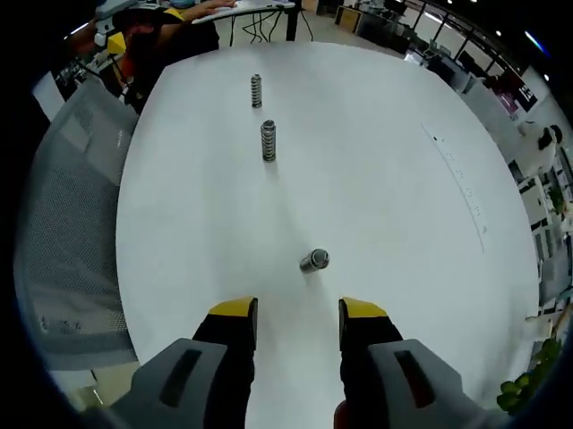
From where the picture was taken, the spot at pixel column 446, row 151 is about 0.286 m away.
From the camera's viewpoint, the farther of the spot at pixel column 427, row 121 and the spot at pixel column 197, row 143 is the spot at pixel column 427, row 121.
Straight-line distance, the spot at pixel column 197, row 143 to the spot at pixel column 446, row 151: 0.463 m.
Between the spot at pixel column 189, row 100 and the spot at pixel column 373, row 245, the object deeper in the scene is the spot at pixel column 189, row 100.
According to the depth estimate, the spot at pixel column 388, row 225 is 0.211 m from the camera.
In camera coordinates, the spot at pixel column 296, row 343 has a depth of 0.158 m.
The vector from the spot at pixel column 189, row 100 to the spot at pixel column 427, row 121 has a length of 0.507 m.
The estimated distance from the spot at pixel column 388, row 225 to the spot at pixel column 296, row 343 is 0.169 m.
